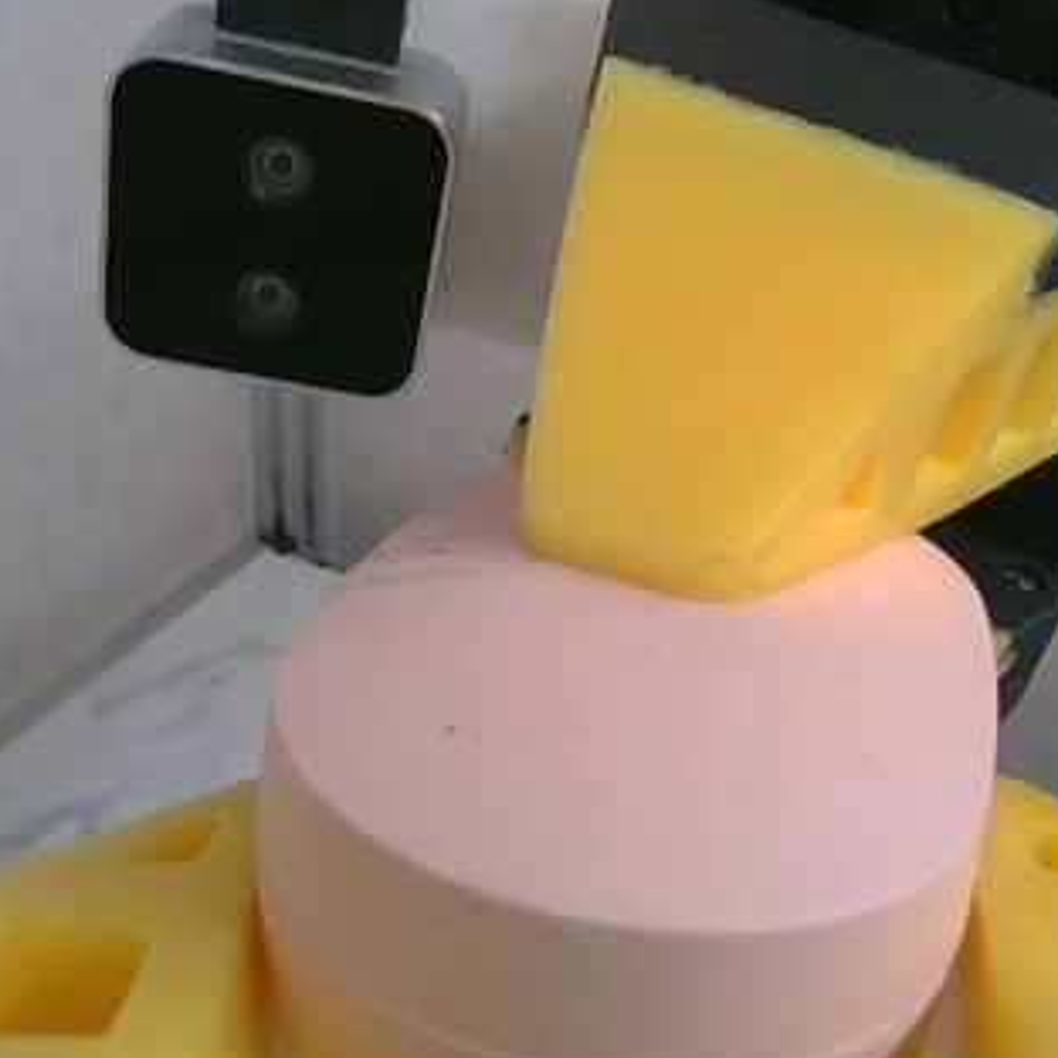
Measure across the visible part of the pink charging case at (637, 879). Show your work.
True size ≈ 3.8 cm
Edges: (259, 825), (964, 926)
Apparent size = √((964 - 259)² + (926 - 825)²) = 712 px
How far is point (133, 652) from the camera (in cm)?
72.4
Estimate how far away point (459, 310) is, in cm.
17.7
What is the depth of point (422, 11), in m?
0.170
